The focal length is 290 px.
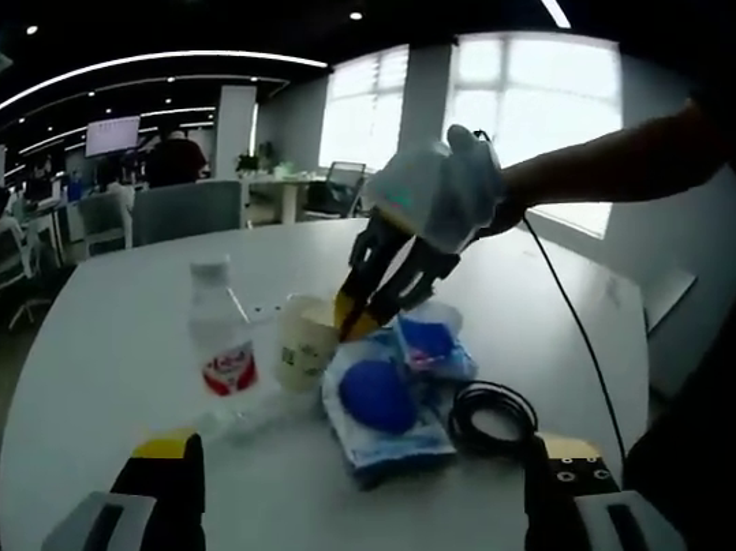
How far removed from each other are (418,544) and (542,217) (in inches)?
93.47

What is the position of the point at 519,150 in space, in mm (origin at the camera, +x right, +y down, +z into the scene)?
(1230, -1063, 2015)

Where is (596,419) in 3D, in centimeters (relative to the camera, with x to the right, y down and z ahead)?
(30.5, 18.5, 26.3)

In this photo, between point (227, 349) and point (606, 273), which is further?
point (606, 273)

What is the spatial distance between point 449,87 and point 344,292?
2.90 m

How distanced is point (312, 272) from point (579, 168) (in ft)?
1.78

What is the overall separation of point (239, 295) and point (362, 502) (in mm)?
432

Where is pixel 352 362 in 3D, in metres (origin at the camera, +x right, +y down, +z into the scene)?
(-0.019, 0.107, 0.349)

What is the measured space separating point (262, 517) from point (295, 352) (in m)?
0.16

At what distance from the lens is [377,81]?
3.12 meters

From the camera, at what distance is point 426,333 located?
14.59 inches

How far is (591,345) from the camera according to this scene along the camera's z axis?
42.2 cm

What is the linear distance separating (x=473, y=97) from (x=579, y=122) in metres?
1.03

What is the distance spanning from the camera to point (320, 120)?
159.58 inches

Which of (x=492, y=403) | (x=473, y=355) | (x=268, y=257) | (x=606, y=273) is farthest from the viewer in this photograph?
(x=606, y=273)

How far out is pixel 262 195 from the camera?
3.56 meters

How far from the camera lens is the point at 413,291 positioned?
0.774 ft

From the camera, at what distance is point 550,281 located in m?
0.70

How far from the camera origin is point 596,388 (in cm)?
31.7

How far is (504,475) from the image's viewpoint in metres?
0.21

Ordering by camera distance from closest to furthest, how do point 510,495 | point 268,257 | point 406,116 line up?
point 510,495, point 268,257, point 406,116

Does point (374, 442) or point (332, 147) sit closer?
point (374, 442)

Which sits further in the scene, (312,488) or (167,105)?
(167,105)
